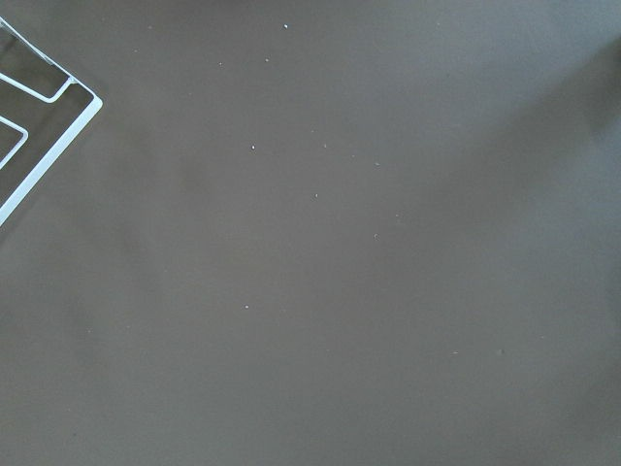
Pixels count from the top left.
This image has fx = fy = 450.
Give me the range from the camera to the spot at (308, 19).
Maybe 39.5 cm.
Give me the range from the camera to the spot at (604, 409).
Maybe 38.0 cm.
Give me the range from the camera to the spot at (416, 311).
Maybe 37.8 cm.
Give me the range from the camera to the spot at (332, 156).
Maybe 38.5 cm.
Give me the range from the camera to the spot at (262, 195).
Maybe 37.9 cm.
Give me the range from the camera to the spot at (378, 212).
Maybe 38.4 cm.
